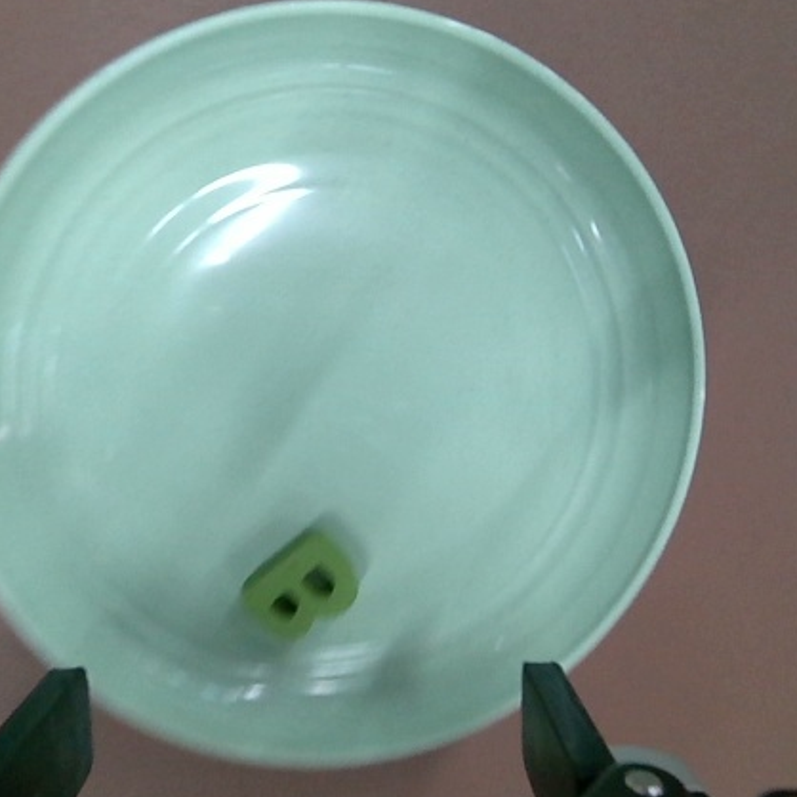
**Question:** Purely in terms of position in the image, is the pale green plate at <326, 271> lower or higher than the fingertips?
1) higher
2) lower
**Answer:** 1

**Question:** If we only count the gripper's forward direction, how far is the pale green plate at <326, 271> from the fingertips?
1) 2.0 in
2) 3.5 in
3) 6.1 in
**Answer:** 1

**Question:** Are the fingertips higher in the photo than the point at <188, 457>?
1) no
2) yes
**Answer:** 1

